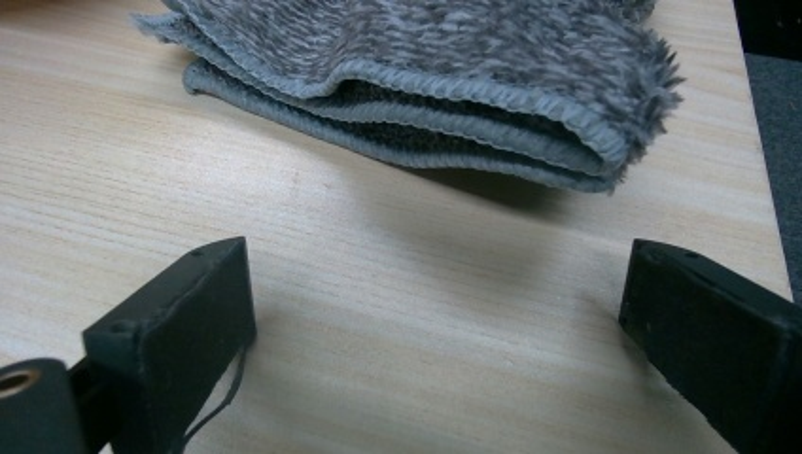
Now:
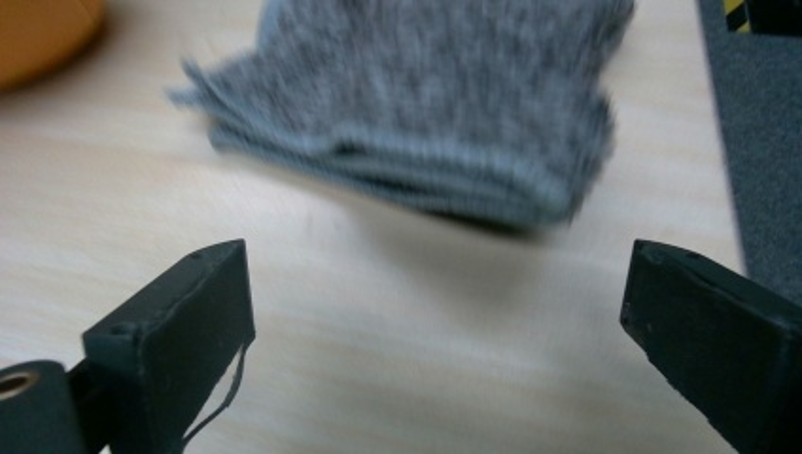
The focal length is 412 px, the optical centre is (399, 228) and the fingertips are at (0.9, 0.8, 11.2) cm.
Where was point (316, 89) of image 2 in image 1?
[312, 24]
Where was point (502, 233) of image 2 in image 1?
[517, 207]
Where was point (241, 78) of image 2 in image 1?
[223, 5]
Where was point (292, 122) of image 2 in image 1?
[281, 59]
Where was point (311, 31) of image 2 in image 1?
out of view
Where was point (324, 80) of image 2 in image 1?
[321, 14]
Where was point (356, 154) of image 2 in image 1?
[358, 97]
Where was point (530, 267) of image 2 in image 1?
[551, 244]
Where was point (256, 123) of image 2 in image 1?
[239, 58]
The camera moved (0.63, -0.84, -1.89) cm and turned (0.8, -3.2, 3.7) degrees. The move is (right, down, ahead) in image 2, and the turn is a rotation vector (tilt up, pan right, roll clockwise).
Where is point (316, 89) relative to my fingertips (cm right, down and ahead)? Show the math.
In image 1: (312, 24)
Lens distortion: small
Corrected for the turn = (312, 24) rotated by (-0.8, 3.2, -3.7) degrees = (324, 38)
Shift in y = 38 - 89 = -51 px
Pixels from centre = 38 - 228 = -190 px
Depth = (focal length × move down - pixels from centre × move ahead) / shift = (412 × (-0.84) - (-190) × (-1.89)) / (-51) = (-346.08 - 359.1) / (-51) = -705.18 / (-51) = 13.8 cm
Right of the camera = (x - centre x) × depth / focal length = (316 - 399) × 13.8 / 412 = -2.8 cm
Down from the camera = (y - centre y) × depth / focal length = (89 - 228) × 13.8 / 412 = -4.7 cm
Offset = (right, down, depth) - fingertips = (-2.8, -4.7, 13.8) - (0.9, 0.8, 11.2) = (-3.7, -5.5, 2.6) cm
If I closed now, would that point be between the fingertips? no
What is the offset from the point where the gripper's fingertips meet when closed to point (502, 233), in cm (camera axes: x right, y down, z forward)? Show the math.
In image 1: (517, 207)
Lens distortion: small
Corrected for the turn = (517, 207) rotated by (-0.8, 3.2, -3.7) degrees = (541, 204)
Shift in x = 541 - 502 = 39 px
Pixels from centre = 541 - 399 = 142 px
Depth = (focal length × move right - pixels from centre × move ahead) / shift = (412 × 0.63 - 142 × (-1.89)) / 39 = (259.56 - (-268.38)) / 39 = 527.94 / 39 = 13.5 cm
Right of the camera = (x - centre x) × depth / focal length = (502 - 399) × 13.5 / 412 = 3.4 cm
Down from the camera = (y - centre y) × depth / focal length = (233 - 228) × 13.5 / 412 = 0.2 cm
Offset = (right, down, depth) - fingertips = (3.4, 0.2, 13.5) - (0.9, 0.8, 11.2) = (2.5, -0.6, 2.3) cm
If I closed now, would that point be between the fingertips? no
